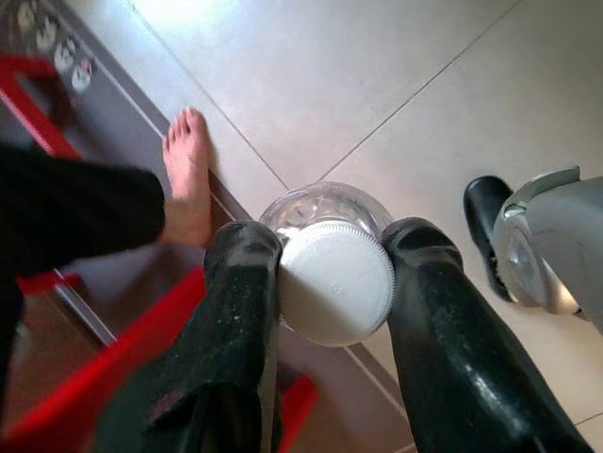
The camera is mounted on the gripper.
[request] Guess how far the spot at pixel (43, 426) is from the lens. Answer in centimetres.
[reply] approximately 42.4 cm
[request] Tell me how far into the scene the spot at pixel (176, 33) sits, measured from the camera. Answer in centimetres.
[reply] approximately 66.6 cm
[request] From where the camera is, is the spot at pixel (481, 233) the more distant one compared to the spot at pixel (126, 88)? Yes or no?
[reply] no
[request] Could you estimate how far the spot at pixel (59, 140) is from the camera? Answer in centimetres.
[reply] approximately 63.9 cm
